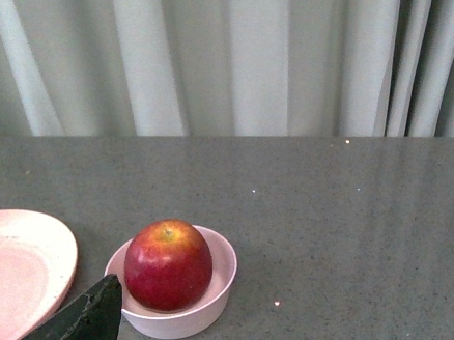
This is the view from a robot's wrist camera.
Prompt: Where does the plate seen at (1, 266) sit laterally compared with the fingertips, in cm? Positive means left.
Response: +28.3

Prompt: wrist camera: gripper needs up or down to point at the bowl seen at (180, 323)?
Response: down

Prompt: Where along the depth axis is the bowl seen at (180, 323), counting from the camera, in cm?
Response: 34.9

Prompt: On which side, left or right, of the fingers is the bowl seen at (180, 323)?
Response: left

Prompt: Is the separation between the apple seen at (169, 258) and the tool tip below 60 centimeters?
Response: Yes

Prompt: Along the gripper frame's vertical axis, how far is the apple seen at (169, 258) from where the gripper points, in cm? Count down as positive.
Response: +15.0

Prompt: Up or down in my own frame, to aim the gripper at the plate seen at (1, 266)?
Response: down

